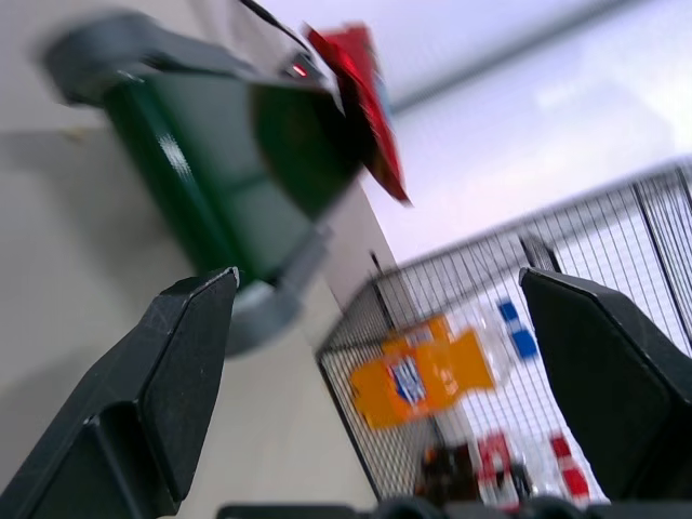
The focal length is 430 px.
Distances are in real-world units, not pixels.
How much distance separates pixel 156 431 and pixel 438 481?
444 mm

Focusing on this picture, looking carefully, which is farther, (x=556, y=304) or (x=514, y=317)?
(x=514, y=317)

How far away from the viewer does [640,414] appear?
6.6 centimetres

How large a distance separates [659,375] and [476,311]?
322mm

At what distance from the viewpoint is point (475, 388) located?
361 mm

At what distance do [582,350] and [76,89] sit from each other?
15.2 cm

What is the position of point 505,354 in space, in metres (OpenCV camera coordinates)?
(0.139, 0.081, 0.372)

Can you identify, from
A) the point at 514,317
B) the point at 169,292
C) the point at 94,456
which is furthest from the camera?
the point at 514,317

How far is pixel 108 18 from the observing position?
0.13 metres

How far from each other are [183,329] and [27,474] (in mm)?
28

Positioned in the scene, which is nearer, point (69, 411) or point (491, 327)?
point (69, 411)

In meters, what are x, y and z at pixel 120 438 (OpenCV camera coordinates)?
(-0.032, 0.025, 0.060)

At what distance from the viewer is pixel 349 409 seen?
382 millimetres

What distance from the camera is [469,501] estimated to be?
398 mm

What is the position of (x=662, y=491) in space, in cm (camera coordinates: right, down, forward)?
(4.8, 3.5, 6.4)

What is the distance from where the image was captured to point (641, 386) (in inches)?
2.58

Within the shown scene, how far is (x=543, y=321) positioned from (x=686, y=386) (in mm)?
39

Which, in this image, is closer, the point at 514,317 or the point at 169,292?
the point at 169,292

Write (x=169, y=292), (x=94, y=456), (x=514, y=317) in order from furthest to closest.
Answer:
(x=514, y=317), (x=169, y=292), (x=94, y=456)

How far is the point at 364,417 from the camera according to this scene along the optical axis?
39.3 centimetres

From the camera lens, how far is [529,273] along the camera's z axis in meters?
0.11

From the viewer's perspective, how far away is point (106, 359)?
0.07m
